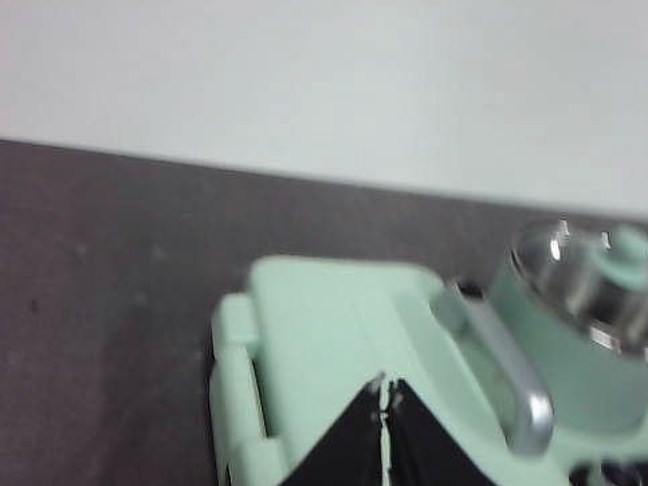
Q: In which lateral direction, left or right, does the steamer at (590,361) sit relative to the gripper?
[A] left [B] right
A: [B] right
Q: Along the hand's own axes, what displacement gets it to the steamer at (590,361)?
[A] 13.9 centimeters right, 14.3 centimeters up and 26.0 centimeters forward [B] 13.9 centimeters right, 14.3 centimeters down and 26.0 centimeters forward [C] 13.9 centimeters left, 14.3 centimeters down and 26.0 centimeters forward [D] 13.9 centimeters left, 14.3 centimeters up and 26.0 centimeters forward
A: [B] 13.9 centimeters right, 14.3 centimeters down and 26.0 centimeters forward
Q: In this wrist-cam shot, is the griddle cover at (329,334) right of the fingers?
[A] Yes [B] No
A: [B] No
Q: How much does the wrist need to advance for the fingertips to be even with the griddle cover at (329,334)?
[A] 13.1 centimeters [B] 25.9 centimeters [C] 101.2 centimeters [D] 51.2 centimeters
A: [B] 25.9 centimeters
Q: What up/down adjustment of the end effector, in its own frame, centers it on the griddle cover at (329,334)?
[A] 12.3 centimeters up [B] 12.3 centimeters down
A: [B] 12.3 centimeters down
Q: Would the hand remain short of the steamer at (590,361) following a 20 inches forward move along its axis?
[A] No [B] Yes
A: [A] No
